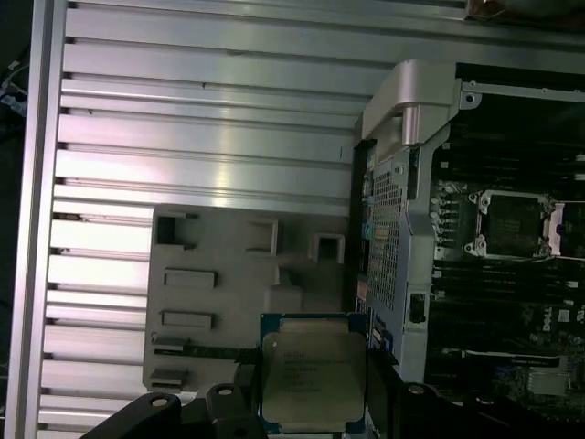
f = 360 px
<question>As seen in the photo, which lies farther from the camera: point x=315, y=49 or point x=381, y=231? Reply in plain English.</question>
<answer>That would be point x=315, y=49.</answer>
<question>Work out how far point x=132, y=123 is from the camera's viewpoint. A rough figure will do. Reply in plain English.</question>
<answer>The camera is 0.41 m from point x=132, y=123.</answer>
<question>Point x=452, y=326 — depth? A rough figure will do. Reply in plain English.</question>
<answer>Looks like 0.39 m.</answer>
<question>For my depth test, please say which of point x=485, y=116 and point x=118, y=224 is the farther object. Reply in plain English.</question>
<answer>Point x=118, y=224 is deeper.</answer>
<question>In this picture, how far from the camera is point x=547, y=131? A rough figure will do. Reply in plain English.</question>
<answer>About 0.35 m.</answer>
